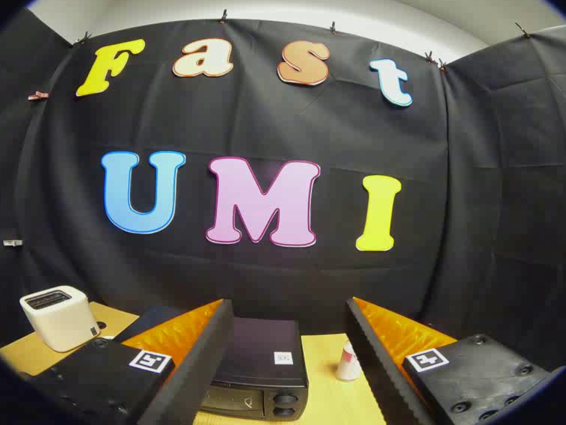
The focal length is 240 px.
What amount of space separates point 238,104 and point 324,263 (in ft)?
2.315

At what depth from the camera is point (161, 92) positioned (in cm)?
74.9

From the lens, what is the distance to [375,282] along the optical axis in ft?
2.770

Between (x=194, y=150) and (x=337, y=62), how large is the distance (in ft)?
2.271

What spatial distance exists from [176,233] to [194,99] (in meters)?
0.556

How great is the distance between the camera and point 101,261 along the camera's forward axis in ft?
2.470

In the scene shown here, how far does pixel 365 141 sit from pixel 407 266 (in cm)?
57.8

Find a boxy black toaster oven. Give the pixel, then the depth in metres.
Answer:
[259, 367], 0.311 metres

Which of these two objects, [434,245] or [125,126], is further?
[434,245]

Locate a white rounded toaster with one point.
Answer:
(59, 317)

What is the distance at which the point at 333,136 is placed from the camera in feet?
2.663

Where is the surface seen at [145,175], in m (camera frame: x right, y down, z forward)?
(-0.488, -0.144, 0.762)

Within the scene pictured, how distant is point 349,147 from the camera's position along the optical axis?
0.818m

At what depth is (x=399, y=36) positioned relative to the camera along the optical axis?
0.824 metres

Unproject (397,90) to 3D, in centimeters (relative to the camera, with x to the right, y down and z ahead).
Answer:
(48.2, -58.8, 83.0)

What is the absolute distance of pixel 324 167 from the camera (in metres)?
0.811

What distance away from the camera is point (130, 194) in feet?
2.490
